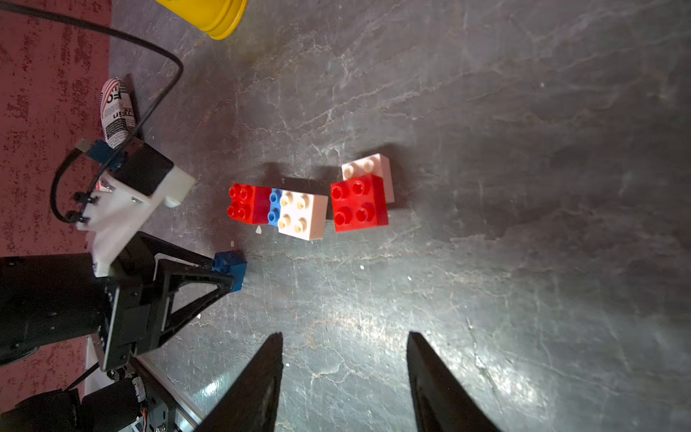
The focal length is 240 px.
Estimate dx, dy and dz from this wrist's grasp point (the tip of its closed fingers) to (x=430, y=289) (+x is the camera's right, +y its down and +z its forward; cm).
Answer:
(6.1, 0.0, 7.4)

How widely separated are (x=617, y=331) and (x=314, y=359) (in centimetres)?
20.4

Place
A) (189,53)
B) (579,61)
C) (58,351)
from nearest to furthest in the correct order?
(579,61) → (189,53) → (58,351)

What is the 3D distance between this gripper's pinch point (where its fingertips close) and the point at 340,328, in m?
0.119

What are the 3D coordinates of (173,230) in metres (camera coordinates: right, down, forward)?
(-0.248, 0.025, 0.359)

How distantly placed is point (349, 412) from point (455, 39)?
0.275m

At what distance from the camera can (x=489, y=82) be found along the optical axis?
5.99 inches

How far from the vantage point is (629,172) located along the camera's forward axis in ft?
0.396

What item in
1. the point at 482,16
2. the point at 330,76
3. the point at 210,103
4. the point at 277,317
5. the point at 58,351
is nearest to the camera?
the point at 482,16

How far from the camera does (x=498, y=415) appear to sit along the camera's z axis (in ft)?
0.483

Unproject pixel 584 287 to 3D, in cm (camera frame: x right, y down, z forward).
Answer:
(12.9, 3.7, 12.8)

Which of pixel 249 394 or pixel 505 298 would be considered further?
pixel 505 298

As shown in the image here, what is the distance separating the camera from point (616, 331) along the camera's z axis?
12.2cm

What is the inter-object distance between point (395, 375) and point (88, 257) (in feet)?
0.807

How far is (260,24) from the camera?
0.867 feet

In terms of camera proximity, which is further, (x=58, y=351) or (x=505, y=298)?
(x=58, y=351)

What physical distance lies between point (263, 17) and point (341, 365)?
33.2cm

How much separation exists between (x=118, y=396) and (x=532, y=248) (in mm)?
545

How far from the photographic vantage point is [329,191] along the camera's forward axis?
0.705ft

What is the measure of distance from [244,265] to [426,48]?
254 mm

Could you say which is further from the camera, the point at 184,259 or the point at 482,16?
the point at 184,259

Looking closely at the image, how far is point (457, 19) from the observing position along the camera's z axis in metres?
0.162

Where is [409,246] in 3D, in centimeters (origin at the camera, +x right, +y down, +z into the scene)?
(5.0, 2.3, 17.7)

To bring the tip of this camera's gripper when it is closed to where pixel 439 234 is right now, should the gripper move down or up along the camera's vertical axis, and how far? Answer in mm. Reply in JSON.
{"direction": "up", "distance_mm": 36}

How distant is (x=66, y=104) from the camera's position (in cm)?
49.9

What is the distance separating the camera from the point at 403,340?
17.9cm

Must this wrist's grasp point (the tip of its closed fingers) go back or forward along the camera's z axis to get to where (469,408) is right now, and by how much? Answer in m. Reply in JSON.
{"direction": "back", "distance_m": 0.035}
